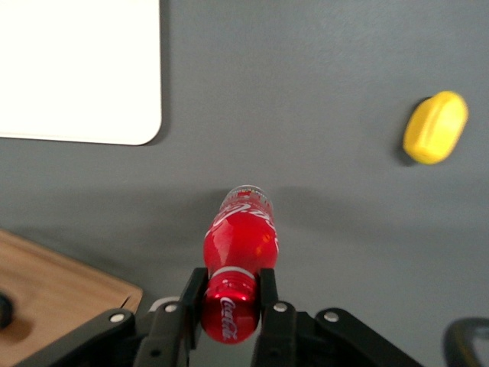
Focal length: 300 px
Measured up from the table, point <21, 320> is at 0.116 meters.
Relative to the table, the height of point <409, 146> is 0.024 meters.
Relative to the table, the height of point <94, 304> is 0.060 meters.
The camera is 0.369 meters above the table.
